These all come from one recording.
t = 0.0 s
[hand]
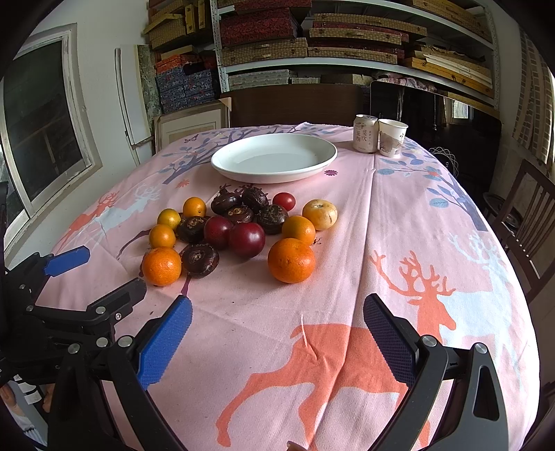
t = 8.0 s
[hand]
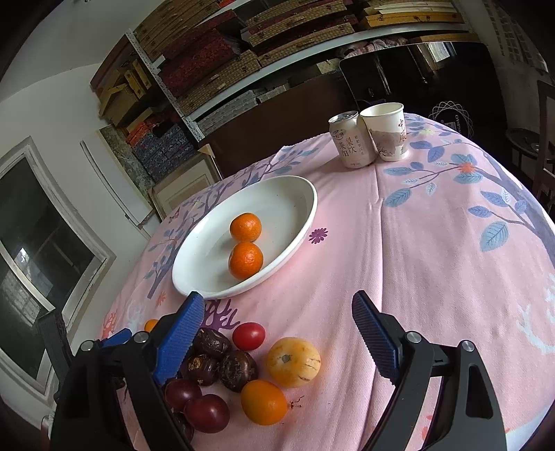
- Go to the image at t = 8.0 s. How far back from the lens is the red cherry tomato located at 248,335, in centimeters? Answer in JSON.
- {"result_cm": 18.3}
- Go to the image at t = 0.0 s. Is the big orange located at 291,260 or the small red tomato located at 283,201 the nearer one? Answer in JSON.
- {"result": "big orange"}
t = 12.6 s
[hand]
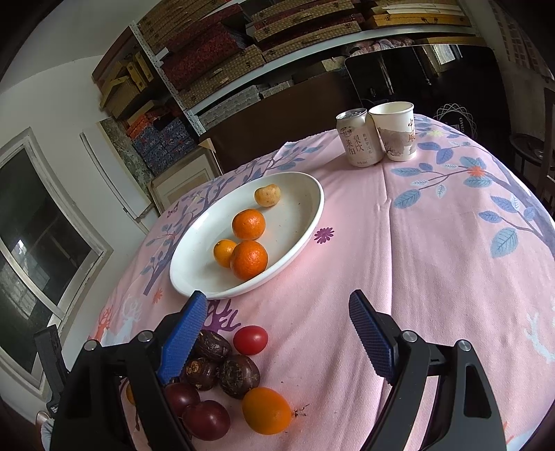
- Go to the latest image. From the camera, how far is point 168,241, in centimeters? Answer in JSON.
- {"result_cm": 48.4}
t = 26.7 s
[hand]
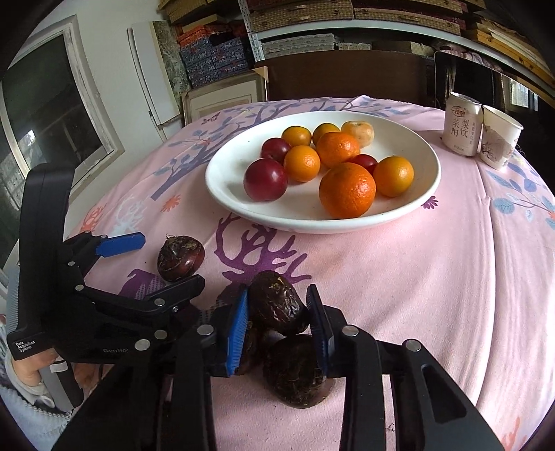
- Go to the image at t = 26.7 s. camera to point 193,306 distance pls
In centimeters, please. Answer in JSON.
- {"result_cm": 15.2}
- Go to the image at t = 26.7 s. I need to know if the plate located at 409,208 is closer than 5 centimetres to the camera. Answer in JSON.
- {"result": false}
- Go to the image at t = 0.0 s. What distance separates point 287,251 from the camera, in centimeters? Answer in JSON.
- {"result_cm": 19.6}
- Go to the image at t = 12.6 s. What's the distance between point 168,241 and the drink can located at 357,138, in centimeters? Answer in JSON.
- {"result_cm": 47.1}
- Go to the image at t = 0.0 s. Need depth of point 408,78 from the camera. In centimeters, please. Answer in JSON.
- {"result_cm": 85.8}
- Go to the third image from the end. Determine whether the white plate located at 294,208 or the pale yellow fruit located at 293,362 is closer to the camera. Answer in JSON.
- {"result": "pale yellow fruit"}
